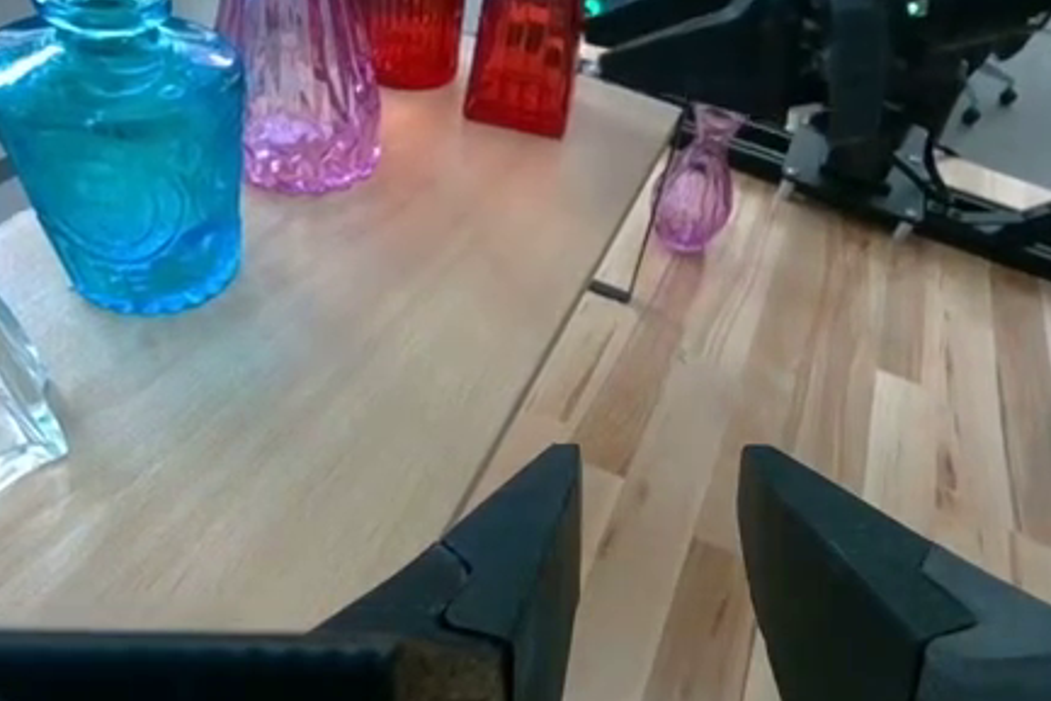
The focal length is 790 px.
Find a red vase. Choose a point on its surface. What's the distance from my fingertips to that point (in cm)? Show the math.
Where the fingertips would meet: at (672, 481), depth ≈ 11.0 cm
Red vase: at (532, 8), depth ≈ 36.2 cm
Ahead = object depth - fingertip depth = 36.2 - 11.0 = 25.2 cm
Right of the fingertips ≈ -4.1 cm
Down from the fingertips ≈ -17.4 cm
Distance = √(ahead² + right² + down²) = √(25.2² + (-4.1)² + (-17.4)²) = 30.9 cm
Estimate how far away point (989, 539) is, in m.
0.457
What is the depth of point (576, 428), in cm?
45.7
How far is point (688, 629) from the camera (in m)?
0.378
